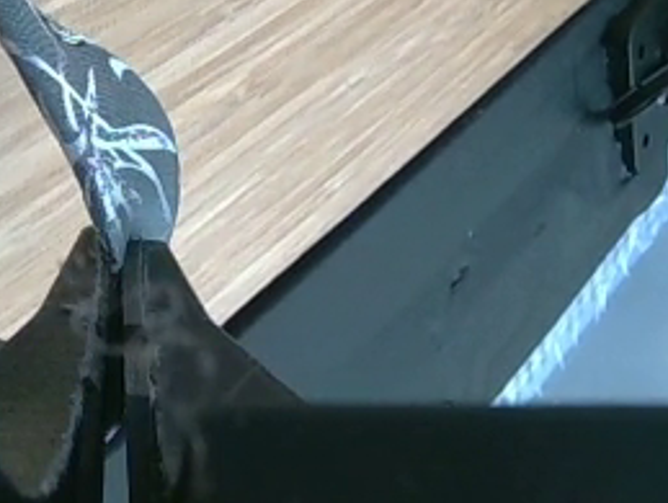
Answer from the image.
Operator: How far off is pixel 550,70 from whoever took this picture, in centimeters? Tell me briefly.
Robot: From the lens, pixel 550,70 is about 37.5 centimeters away.
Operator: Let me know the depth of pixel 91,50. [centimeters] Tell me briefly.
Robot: The distance between the lens and pixel 91,50 is 13.7 centimeters.
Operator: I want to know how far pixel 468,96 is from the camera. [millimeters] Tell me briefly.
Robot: The z-distance from the camera to pixel 468,96 is 335 millimeters.
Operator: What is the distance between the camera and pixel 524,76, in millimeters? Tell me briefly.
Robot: In camera coordinates, pixel 524,76 has a depth of 360 millimeters.
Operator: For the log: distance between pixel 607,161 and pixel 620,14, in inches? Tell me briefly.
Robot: Pixel 620,14 lies at a distance from pixel 607,161 of about 2.3 inches.
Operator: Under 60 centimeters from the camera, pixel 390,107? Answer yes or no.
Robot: yes
